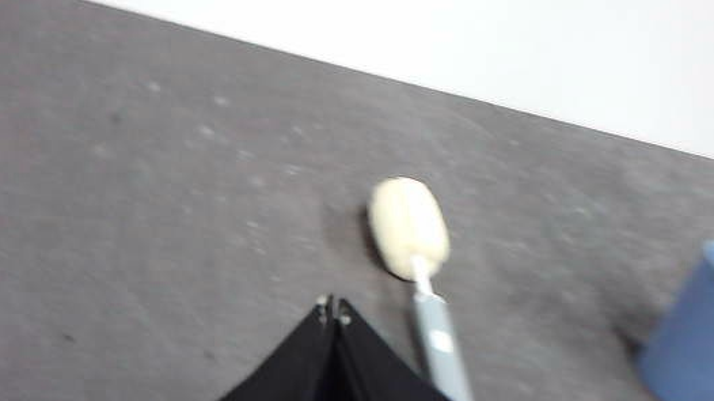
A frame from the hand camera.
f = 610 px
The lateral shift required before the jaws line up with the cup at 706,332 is 9.8 inches right.
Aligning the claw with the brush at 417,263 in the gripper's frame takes 2.4 inches right and 5.0 inches down.
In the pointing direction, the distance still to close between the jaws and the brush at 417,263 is 11.0 inches.
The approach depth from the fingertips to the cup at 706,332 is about 9.4 inches.
